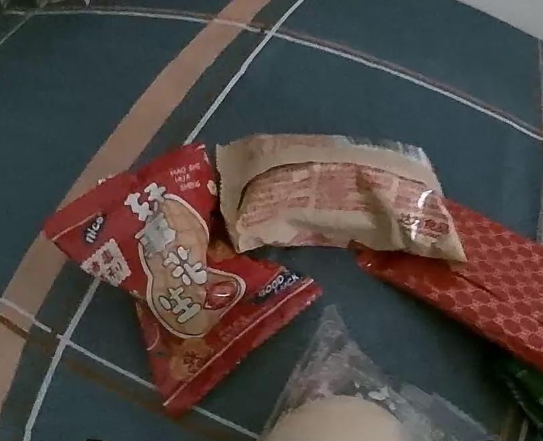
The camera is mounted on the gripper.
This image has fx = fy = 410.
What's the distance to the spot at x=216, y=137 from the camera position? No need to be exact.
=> Around 21 cm.
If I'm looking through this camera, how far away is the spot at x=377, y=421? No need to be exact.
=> Around 11 cm.
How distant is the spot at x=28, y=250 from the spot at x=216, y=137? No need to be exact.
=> Around 11 cm.
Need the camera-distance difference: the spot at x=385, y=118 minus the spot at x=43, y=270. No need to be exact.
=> Around 5 cm.
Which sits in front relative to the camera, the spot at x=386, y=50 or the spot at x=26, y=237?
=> The spot at x=26, y=237.
